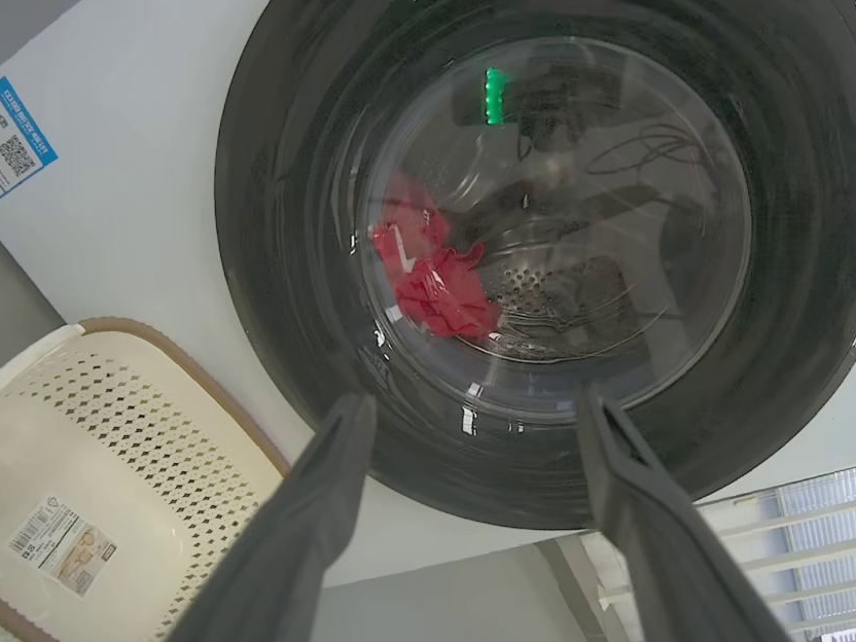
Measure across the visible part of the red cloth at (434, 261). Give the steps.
True size: about 15.3 cm
Edge pixels: (399, 171), (463, 335)
Size in pixels = sqrt((463 - 399)^2 + (335 - 171)^2) = 176 px
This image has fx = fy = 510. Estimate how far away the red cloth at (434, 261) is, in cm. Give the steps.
Distance from the camera = focal length * true size / size in pixels = 510 * 15.3 / 176 = 44.3 cm
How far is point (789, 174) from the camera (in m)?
0.308
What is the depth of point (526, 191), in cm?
39.3
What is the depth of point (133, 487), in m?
0.453
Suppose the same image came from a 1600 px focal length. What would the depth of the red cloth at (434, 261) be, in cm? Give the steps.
Distance from the camera = focal length * true size / size in pixels = 1600 * 15.3 / 176 = 139.1 cm
